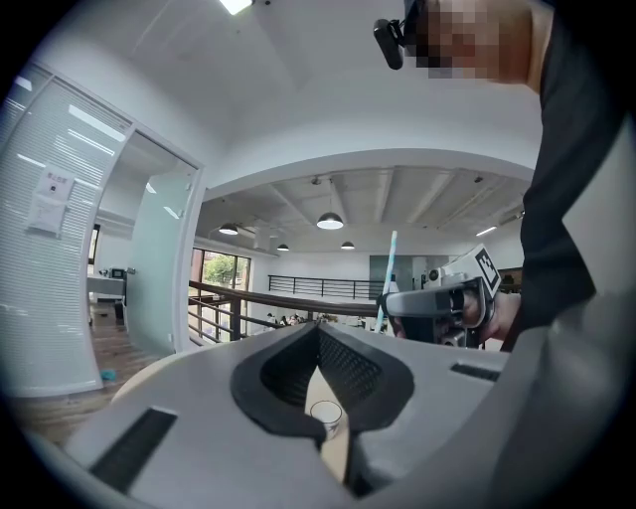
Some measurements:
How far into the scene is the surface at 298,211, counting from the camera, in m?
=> 4.96 m
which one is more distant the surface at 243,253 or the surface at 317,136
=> The surface at 243,253
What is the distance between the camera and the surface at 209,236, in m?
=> 4.02 m
